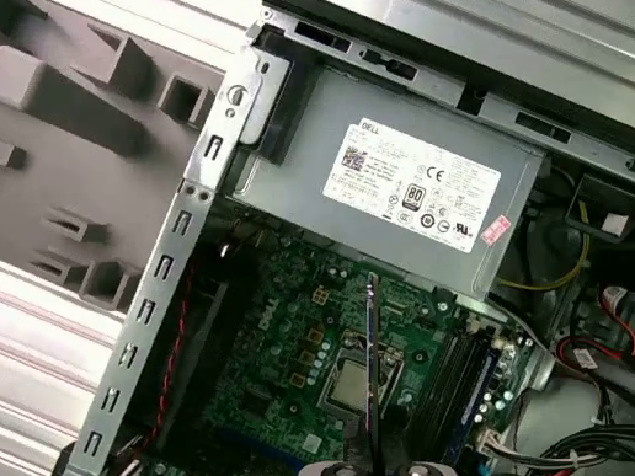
The surface at 89,181 has a depth from the camera of 401 millimeters.
The z-distance from the camera to the surface at 356,36 is 228 millimeters.
A string stretched from the surface at 518,421 to the surface at 154,407 would measure 275 millimeters.
The depth of the surface at 154,407 is 240 millimeters.
The direct distance between the surface at 155,191 and the surface at 89,181 works out to 55 millimeters.
The range from the camera to the surface at 53,28 is 406 millimeters.
By my estimate, the surface at 518,421 is 367 millimeters from the camera.
The depth of the surface at 155,191 is 398 millimeters.
